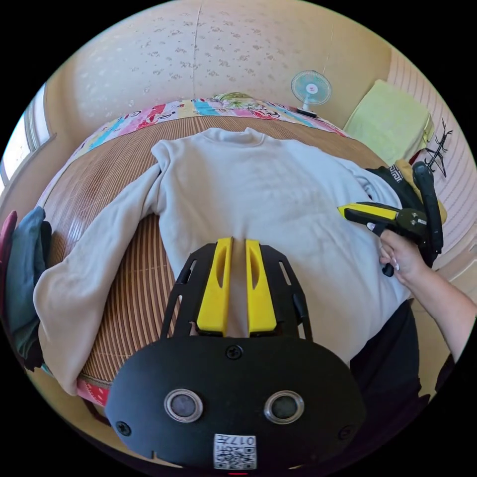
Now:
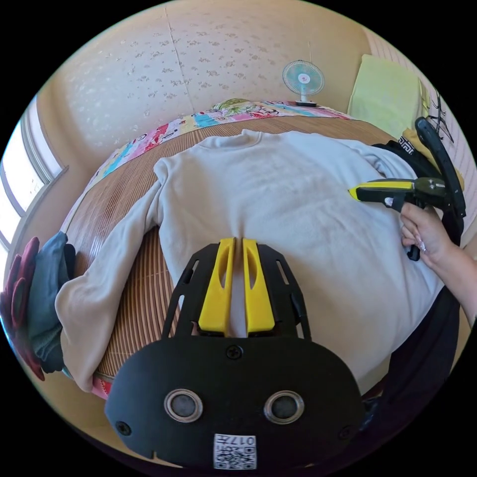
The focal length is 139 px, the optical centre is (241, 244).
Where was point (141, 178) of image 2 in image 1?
[133, 157]
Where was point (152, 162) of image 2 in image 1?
[147, 142]
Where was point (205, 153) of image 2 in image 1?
[208, 145]
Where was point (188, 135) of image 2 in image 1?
[187, 120]
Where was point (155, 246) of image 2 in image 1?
[150, 236]
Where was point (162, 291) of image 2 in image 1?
[159, 288]
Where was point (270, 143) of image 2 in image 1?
[271, 147]
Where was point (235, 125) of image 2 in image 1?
[236, 121]
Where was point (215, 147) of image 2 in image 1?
[218, 140]
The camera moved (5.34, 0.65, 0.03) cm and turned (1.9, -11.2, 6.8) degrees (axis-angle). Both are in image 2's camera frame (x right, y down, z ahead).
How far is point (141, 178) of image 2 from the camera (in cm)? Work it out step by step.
In image 1: (133, 157)
Lens distortion: too large to triangulate
Depth by eye: about 45.0 cm
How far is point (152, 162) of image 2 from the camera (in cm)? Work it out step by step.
In image 1: (147, 142)
Lens distortion: too large to triangulate
Depth by eye: about 52.9 cm
